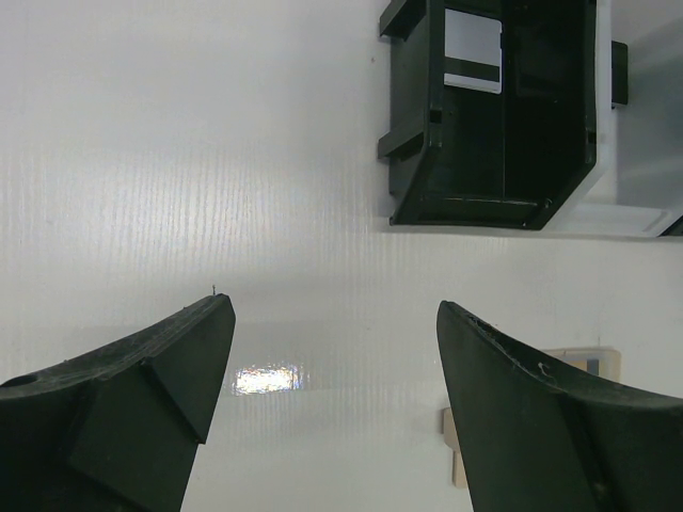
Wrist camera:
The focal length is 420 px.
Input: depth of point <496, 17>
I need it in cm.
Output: 31.6
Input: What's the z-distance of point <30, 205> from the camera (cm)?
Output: 23.9
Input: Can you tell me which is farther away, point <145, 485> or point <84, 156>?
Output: point <84, 156>
